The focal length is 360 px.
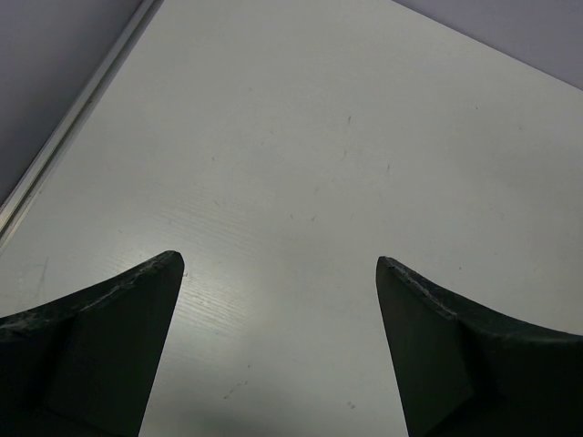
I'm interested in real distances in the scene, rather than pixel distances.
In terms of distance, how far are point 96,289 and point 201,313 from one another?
28.7 centimetres

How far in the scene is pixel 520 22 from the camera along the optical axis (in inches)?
22.71

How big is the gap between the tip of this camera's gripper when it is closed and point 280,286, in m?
0.257

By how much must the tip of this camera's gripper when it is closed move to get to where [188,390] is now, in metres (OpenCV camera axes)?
(-0.095, 0.149, 0.199)

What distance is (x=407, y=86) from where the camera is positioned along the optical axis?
0.537m

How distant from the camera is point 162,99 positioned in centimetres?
43.8

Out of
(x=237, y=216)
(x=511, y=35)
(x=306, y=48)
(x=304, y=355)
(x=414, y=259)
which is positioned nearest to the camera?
(x=304, y=355)

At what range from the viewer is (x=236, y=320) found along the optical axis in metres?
0.379

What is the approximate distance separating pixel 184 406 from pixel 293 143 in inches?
12.65

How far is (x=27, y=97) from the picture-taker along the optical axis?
0.385 metres

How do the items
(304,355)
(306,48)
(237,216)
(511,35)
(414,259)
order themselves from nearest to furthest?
(304,355)
(237,216)
(414,259)
(306,48)
(511,35)

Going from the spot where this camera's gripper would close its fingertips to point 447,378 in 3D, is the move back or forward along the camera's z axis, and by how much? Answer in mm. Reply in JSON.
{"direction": "back", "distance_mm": 69}

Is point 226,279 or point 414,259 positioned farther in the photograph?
point 414,259

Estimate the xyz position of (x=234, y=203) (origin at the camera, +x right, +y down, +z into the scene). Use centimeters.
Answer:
(-6.6, -2.1, 41.7)

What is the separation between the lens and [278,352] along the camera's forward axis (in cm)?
37.8

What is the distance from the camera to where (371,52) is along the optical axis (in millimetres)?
543

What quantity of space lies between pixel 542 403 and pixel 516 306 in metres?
0.485

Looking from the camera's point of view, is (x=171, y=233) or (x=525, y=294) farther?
(x=525, y=294)

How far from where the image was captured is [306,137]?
46.7 cm

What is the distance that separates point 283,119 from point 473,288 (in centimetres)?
32.7

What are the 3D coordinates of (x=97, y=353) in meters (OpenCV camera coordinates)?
(-0.048, 0.033, 0.087)

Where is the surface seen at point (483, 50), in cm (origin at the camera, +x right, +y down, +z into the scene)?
(32.8, -29.3, 60.6)

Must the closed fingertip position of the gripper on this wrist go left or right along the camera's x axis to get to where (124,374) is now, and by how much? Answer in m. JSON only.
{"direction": "left", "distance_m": 0.042}

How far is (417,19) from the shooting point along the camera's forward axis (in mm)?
592

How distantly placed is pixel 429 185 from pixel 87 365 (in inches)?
18.77

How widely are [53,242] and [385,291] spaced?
0.361m
